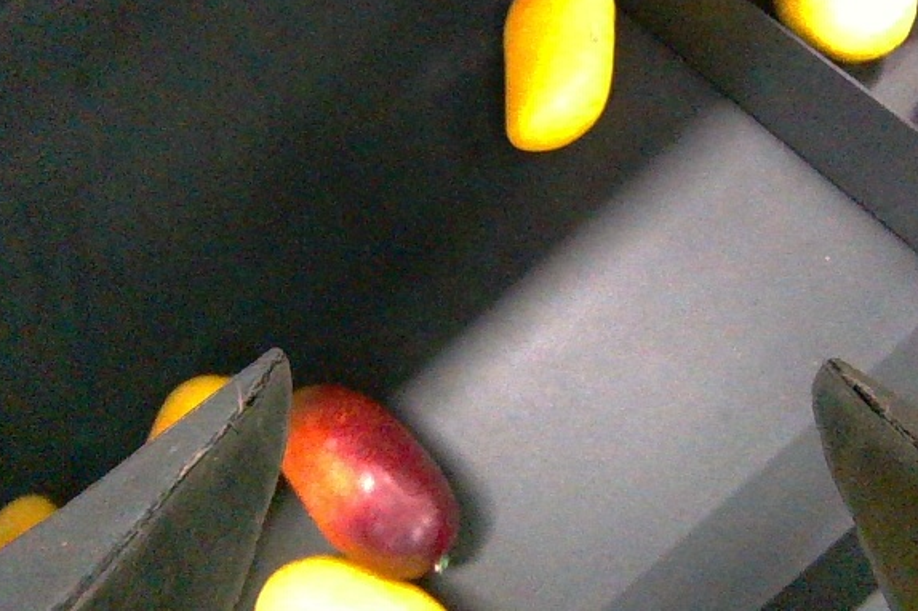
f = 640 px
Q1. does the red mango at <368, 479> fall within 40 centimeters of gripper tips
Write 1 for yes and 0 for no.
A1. 1

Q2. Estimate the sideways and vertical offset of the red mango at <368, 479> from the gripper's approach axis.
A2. 7.0 centimeters left / 17.9 centimeters down

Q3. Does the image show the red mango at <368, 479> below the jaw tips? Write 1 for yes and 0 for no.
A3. 1

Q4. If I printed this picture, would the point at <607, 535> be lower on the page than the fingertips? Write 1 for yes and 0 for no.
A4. 1

